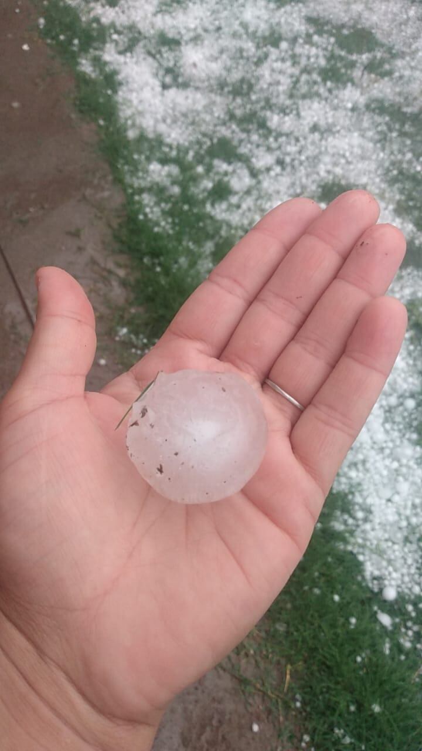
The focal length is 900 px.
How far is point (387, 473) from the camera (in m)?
0.41
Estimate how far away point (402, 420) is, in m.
0.42
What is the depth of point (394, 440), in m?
0.42
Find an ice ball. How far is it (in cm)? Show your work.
Pixel: (197, 436)
Edges: (129, 452), (264, 418)
Size in pixels = √((264 − 129)² + (452 − 418)²) = 139 px
True size ≈ 4.8 cm
Distance from the camera = focal length × true size / size in pixels = 900 × 4.8 / 139 = 31.1 cm
